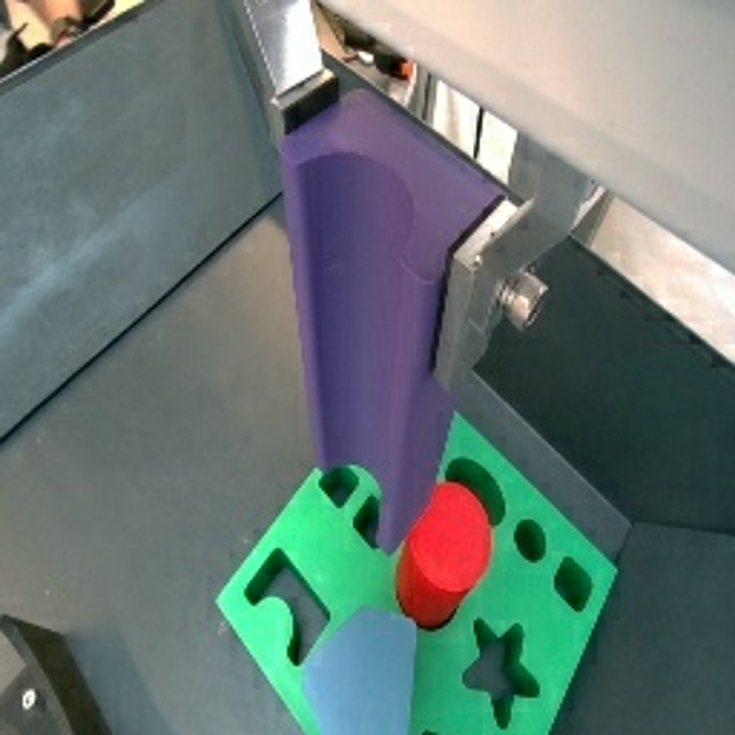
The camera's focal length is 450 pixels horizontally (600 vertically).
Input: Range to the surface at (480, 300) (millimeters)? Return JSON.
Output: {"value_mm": 109}
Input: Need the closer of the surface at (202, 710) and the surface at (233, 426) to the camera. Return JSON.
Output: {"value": "surface at (202, 710)"}
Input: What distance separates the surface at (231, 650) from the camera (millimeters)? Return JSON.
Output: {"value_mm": 379}
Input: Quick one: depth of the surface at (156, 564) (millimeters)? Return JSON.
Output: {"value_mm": 406}
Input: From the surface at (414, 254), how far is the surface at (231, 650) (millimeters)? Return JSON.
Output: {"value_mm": 358}
